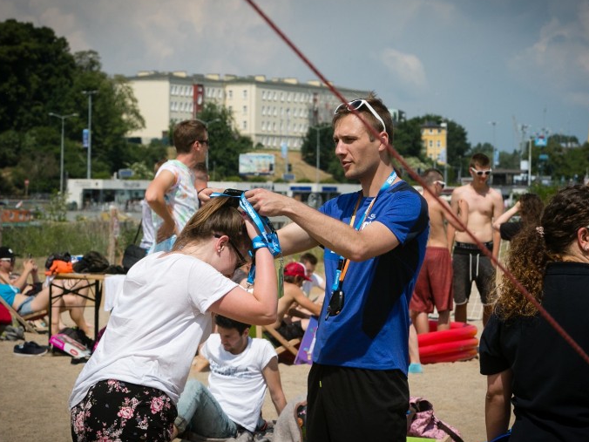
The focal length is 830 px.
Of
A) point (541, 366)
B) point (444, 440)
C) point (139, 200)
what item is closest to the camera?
point (541, 366)

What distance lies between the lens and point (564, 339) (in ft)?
9.44

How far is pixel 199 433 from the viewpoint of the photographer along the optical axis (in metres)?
6.57

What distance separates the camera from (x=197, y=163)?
287 inches

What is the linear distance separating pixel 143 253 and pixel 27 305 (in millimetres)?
4030

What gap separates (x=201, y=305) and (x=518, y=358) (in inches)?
46.9

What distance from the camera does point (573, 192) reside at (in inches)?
124

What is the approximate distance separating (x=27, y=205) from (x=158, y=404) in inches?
2169

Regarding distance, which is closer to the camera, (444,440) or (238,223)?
(238,223)

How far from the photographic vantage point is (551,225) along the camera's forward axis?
3111mm

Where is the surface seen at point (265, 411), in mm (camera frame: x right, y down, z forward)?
(-270, 1760, 7735)

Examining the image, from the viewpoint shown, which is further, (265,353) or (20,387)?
(20,387)

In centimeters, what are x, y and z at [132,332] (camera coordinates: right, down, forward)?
(-62, 42, 319)

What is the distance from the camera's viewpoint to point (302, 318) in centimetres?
994

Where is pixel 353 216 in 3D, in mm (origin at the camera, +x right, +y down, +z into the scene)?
(252, -19, 3565)

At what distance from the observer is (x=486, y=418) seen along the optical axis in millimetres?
3357

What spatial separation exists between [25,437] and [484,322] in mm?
6135

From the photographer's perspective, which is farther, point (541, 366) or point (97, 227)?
point (97, 227)

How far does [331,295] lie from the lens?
3422 millimetres

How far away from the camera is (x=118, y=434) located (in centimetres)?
309

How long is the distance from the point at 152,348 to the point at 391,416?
0.97 meters

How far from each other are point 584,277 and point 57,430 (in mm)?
5007

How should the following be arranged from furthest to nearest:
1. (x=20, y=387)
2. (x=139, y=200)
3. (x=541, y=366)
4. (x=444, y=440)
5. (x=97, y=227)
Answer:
(x=139, y=200)
(x=97, y=227)
(x=20, y=387)
(x=444, y=440)
(x=541, y=366)
